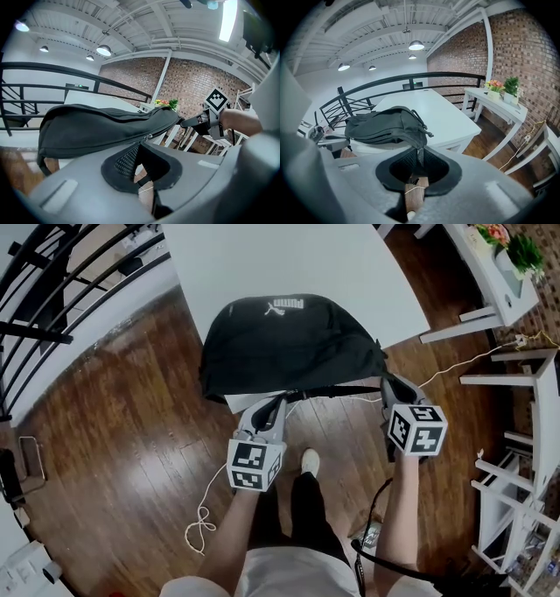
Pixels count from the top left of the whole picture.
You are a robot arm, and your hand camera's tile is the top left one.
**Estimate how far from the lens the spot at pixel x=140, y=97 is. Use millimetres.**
About 2329 millimetres.

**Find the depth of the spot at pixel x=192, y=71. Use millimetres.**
The camera is 1343 millimetres from the spot at pixel x=192, y=71.

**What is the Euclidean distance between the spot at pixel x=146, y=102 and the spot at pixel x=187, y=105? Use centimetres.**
115.4 centimetres or so.

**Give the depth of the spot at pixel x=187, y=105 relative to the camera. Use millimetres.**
I'd estimate 1475 millimetres.

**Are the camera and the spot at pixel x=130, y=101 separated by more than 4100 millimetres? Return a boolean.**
False

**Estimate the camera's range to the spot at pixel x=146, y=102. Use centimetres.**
Depth: 197.2 centimetres.

